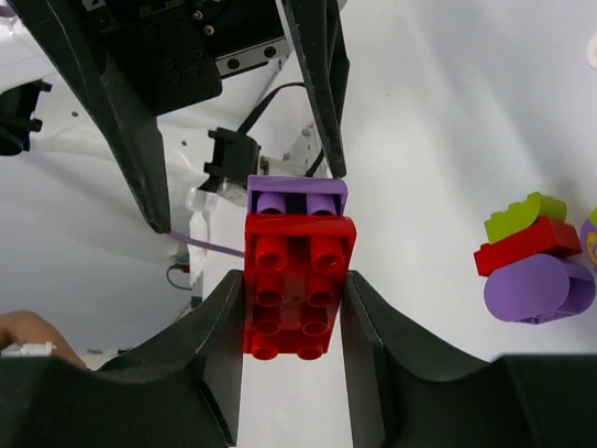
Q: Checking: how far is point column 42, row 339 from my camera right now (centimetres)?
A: 106.3 centimetres.
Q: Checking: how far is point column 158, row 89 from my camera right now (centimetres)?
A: 21.2 centimetres.
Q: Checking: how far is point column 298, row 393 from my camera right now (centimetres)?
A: 56.1 centimetres.
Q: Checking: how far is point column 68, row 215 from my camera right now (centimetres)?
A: 120.0 centimetres.
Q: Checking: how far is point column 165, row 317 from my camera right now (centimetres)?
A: 165.6 centimetres.
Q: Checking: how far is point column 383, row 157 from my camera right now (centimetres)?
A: 50.5 centimetres.
